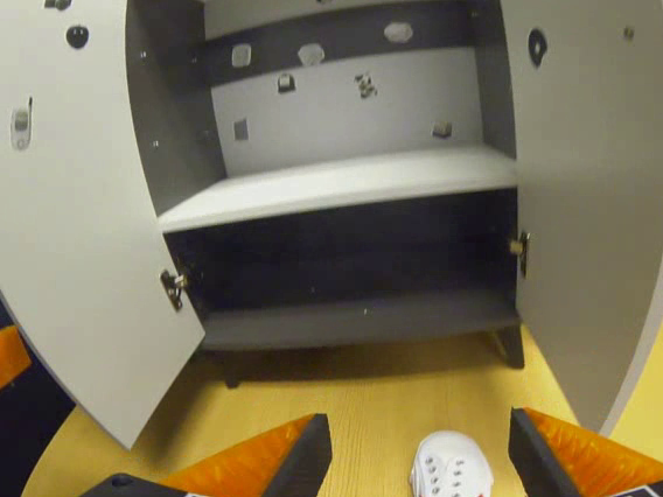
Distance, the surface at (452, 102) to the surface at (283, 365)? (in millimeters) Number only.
603
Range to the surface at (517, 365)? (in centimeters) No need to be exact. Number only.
49
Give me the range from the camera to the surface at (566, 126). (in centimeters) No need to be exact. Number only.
23
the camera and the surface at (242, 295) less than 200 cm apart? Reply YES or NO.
YES.
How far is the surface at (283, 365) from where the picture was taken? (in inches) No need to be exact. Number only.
24
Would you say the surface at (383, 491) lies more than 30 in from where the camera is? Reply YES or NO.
NO.
